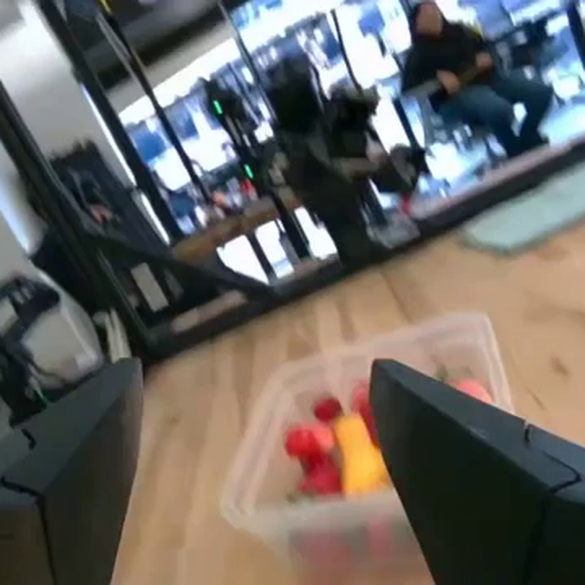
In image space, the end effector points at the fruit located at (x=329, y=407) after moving down.
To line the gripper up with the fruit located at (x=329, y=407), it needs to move 7 cm right.
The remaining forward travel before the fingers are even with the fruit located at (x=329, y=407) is 25 cm.
